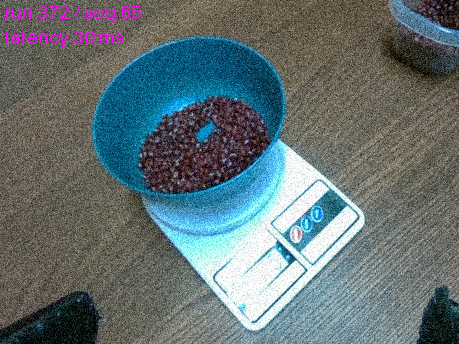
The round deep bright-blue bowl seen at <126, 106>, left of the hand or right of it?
left
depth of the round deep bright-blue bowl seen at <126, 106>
around 32.8 cm
